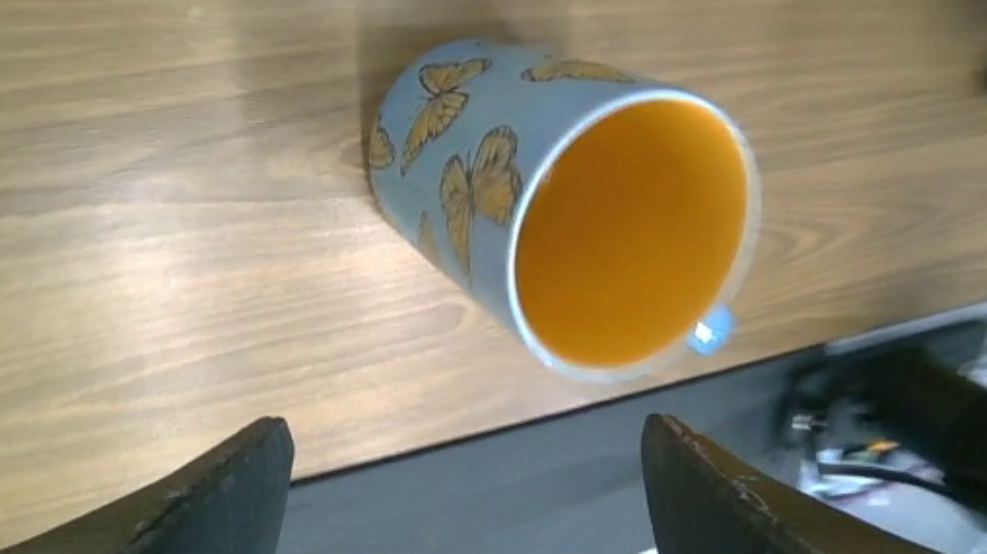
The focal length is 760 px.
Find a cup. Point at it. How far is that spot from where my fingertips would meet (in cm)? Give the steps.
Where the fingertips would meet: pixel (463, 434), depth ≈ 14.9 cm
Cup: pixel (585, 193), depth ≈ 27.0 cm
Ahead = object depth - fingertip depth = 27.0 - 14.9 = 12.1 cm
Right of the fingertips ≈ 4.2 cm
Down from the fingertips ≈ -7.1 cm
Total distance = √(ahead² + right² + down²) = √(12.1² + 4.2² + (-7.1)²) = 14.6 cm
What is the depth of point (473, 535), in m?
0.401
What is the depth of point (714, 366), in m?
0.434
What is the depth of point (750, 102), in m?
0.360
